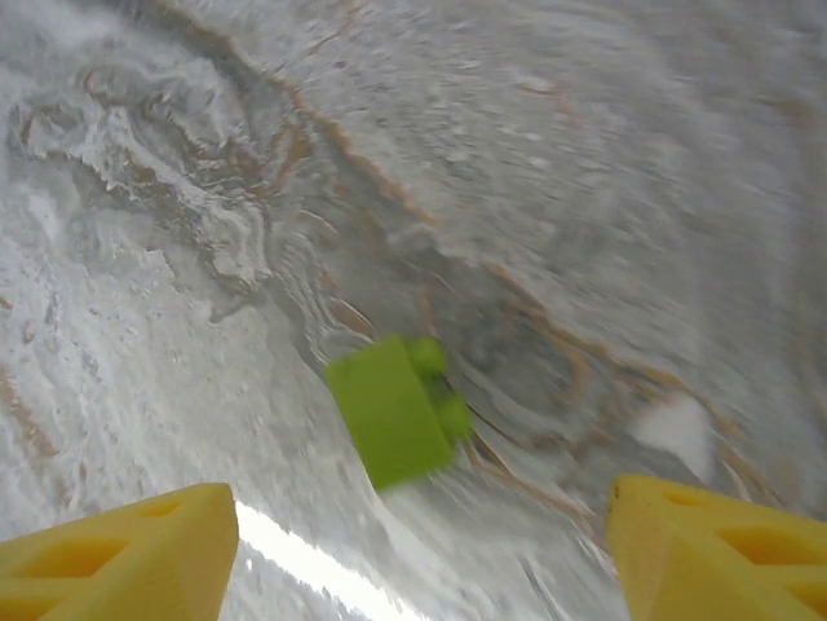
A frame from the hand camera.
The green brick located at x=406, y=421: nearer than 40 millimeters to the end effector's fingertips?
yes
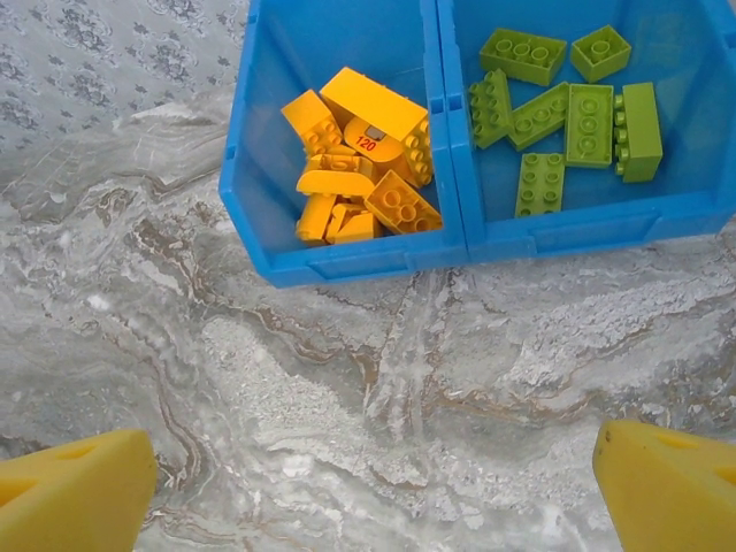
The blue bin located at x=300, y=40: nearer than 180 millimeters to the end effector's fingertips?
no
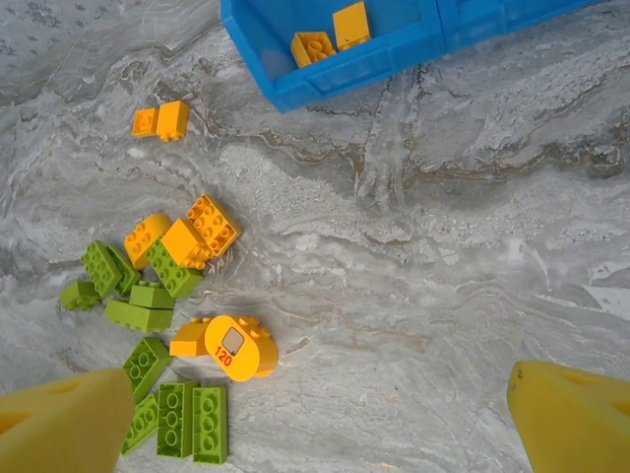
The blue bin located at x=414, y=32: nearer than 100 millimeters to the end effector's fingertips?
no
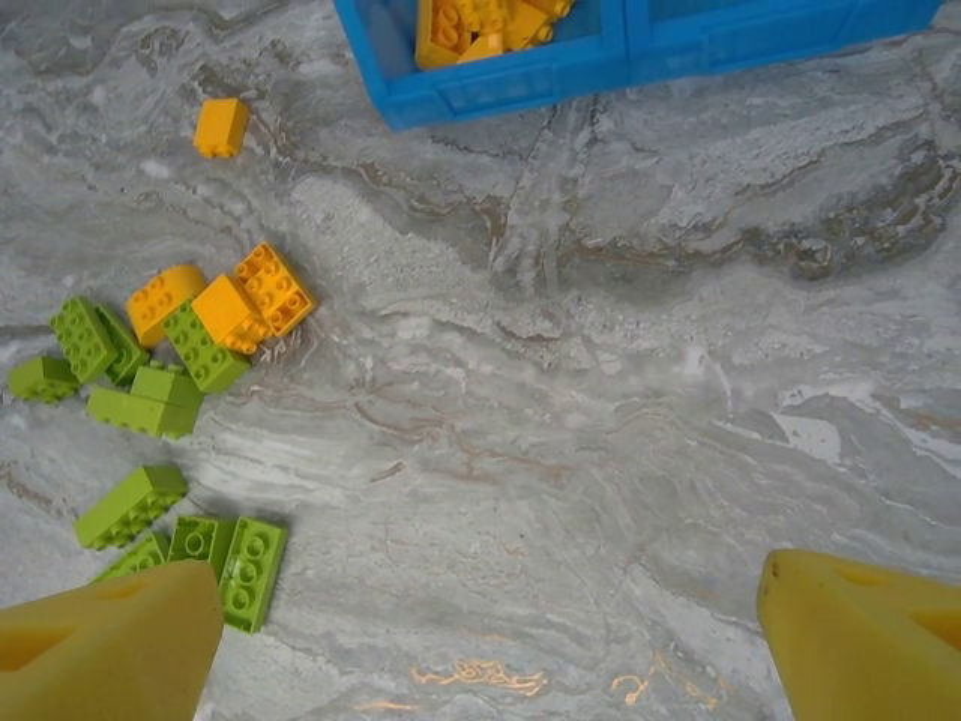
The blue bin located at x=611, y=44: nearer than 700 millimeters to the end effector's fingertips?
yes
